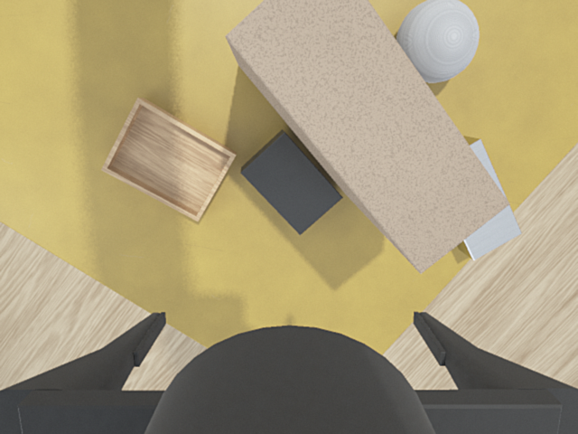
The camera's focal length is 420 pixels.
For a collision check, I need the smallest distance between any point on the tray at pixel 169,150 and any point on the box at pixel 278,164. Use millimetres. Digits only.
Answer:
11
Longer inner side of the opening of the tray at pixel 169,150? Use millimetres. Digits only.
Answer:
89
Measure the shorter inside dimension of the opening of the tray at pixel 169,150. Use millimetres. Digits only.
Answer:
65
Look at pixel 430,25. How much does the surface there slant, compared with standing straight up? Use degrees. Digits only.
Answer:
54
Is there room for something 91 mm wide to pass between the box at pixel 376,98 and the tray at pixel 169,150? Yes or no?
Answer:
No
